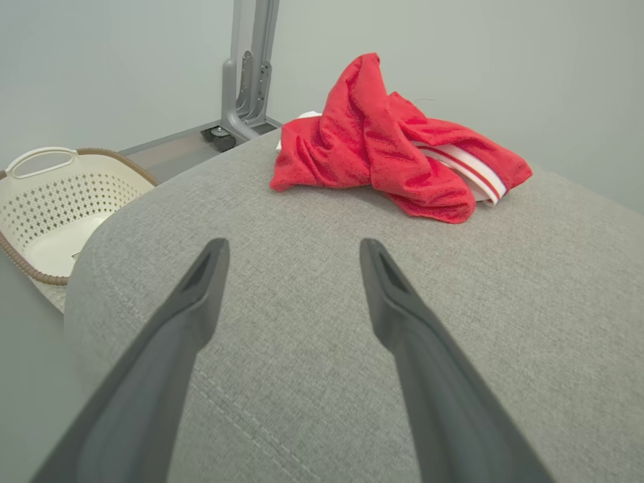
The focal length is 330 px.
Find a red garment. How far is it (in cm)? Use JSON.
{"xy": [372, 145], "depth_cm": 26.5}
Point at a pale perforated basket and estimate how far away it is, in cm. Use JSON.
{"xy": [44, 206], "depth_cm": 60.4}
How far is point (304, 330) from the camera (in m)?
0.197
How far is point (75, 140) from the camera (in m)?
0.653
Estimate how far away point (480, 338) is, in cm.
20.2
